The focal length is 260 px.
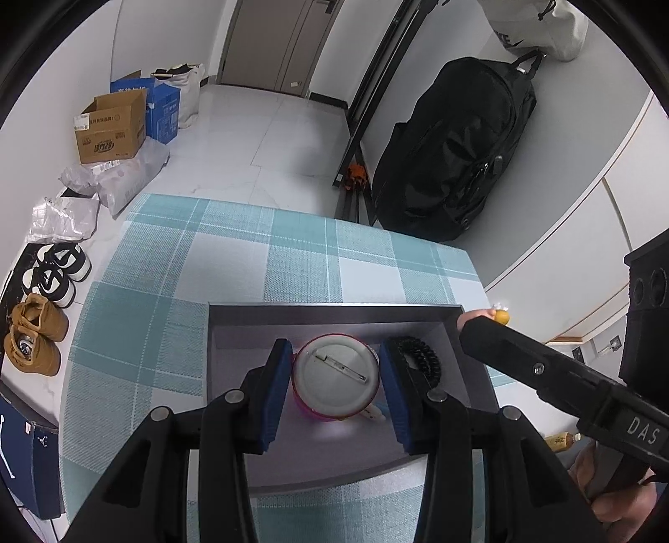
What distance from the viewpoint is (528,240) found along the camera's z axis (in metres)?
0.347

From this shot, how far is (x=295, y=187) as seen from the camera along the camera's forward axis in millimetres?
1016

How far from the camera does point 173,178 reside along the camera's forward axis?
81.5 centimetres

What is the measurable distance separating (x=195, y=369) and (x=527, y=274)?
1.791 ft

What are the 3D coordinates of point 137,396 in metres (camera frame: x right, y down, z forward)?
(-0.132, 0.075, 0.124)

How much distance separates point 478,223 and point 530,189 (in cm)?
14.6

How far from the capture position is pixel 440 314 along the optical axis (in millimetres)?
188

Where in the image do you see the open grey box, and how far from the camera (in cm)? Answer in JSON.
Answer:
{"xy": [335, 309], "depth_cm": 15.1}

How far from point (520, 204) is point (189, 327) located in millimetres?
518

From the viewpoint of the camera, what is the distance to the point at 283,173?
3.446ft

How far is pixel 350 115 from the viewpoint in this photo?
177.3cm

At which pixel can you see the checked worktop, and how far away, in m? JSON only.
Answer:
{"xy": [176, 318], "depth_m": 0.168}

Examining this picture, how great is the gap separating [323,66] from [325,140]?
3.304 ft

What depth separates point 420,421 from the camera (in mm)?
69

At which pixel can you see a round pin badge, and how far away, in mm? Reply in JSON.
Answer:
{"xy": [335, 376], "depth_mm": 116}

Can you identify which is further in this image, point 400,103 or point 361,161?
point 361,161

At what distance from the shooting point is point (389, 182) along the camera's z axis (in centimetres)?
51.7

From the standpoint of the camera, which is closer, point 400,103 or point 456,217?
point 456,217

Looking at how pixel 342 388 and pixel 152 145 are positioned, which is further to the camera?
pixel 152 145

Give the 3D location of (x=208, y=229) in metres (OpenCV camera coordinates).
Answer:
(-0.121, -0.053, 0.225)
